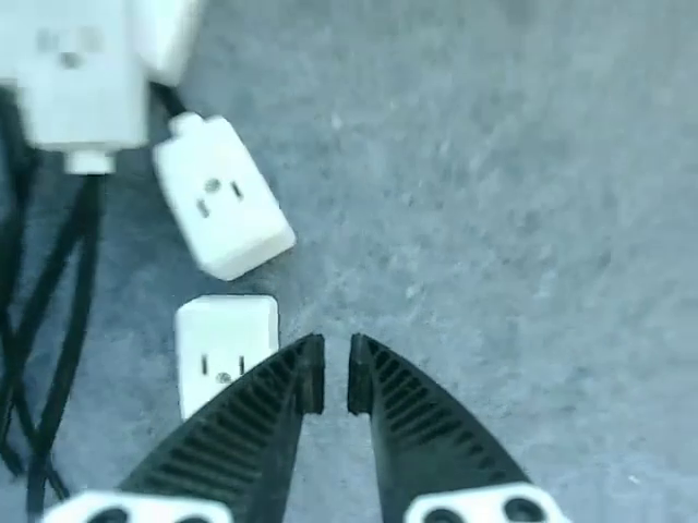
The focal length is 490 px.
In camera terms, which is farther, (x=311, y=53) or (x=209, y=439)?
(x=311, y=53)

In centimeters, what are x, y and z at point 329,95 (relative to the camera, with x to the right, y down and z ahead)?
(-1.3, -6.7, 19.7)

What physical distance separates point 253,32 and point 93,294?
0.395ft

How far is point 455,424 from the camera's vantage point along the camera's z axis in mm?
93

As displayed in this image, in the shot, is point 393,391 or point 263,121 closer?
point 393,391

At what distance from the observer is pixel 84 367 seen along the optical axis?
0.605ft

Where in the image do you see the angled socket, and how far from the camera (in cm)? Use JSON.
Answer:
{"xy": [224, 201], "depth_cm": 16.7}

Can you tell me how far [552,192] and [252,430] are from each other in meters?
0.154

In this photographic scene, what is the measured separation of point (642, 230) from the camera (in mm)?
196

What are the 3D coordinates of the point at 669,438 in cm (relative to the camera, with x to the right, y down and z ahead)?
(11.7, 6.8, 18.9)

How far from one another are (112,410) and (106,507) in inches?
4.91

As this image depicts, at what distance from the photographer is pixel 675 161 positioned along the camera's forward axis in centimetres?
19.9

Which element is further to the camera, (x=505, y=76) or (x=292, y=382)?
(x=505, y=76)

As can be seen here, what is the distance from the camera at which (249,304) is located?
168 mm

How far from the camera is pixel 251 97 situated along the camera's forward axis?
0.643ft

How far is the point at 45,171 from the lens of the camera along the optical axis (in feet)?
0.625

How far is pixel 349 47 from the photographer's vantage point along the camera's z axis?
19.9cm

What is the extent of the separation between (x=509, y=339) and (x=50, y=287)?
0.576 feet
